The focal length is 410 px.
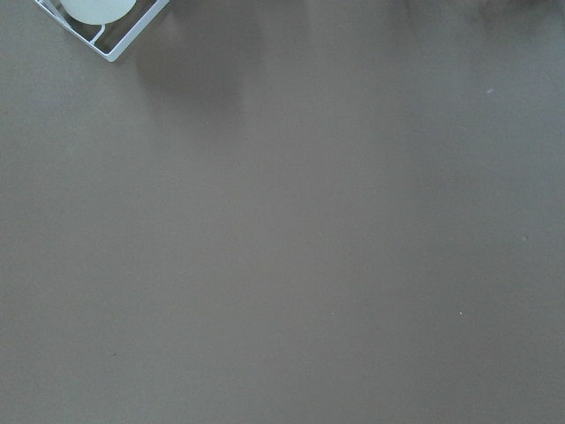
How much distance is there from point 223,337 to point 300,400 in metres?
0.098

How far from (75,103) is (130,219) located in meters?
0.141

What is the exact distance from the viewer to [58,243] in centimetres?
42.1

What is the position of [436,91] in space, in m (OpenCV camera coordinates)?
(0.170, -0.136, 0.455)

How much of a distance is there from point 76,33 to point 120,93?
8.1 centimetres

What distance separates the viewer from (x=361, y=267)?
16.76 inches

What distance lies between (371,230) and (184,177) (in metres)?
0.205

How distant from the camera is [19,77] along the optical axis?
1.459ft

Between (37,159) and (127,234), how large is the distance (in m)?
0.127

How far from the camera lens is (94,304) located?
16.30 inches

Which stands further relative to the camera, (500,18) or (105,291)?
(500,18)

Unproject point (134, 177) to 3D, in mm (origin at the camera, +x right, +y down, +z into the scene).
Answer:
(-156, -38, 433)

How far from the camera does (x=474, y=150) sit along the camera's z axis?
0.447m

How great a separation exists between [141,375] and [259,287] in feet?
0.472

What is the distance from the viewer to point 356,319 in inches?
16.47

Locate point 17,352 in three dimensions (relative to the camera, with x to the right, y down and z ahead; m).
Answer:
(-0.264, 0.137, 0.406)

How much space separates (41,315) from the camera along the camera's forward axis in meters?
0.411

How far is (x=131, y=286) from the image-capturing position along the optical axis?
41.7cm

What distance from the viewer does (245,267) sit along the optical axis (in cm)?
42.3

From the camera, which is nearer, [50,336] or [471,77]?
[50,336]

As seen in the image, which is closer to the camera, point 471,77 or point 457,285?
point 457,285
